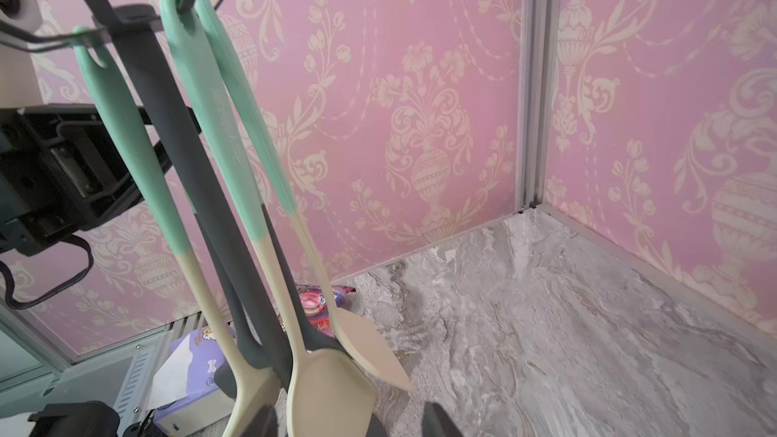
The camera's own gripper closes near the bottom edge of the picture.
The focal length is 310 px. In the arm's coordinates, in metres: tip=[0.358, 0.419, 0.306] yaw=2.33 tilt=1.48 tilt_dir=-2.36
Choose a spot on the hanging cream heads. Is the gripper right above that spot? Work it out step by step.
Hanging cream heads: pixel (330, 430)
Where the gripper would land: below the image
Error right in the image ≈ -0.052 m
Error up in the image ≈ 0.086 m
Image right, in the arm's axes = (cos(yaw), sin(yaw)) = (cos(2.33), sin(2.33)) = (-0.688, 0.725)
Image up, in the arm's axes = (-sin(yaw), cos(yaw)) = (-0.725, -0.688)
Move = error right × image right + error up × image up = -0.052 × (-0.688, 0.725) + 0.086 × (-0.725, -0.688) = (-0.027, -0.097) m
New position = tip + move = (0.358, 0.419) + (-0.027, -0.097) = (0.331, 0.322) m
Distance to move = √((-0.027)² + (-0.097)²) = 0.101 m
Lined up (within 0.02 m)? 0.101 ≥ 0.02, so no
